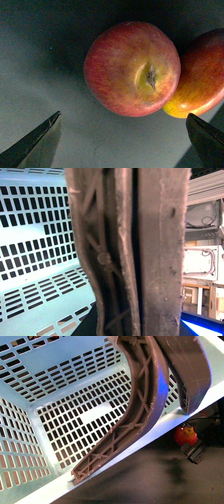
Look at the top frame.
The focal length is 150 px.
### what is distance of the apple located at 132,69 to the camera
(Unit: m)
About 0.097 m

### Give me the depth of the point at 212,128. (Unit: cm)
About 8.3 cm

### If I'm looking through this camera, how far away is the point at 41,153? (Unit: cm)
About 7.5 cm

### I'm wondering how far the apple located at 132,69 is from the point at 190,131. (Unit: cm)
About 5.5 cm

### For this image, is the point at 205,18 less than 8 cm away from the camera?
Nope

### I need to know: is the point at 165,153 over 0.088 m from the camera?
Yep

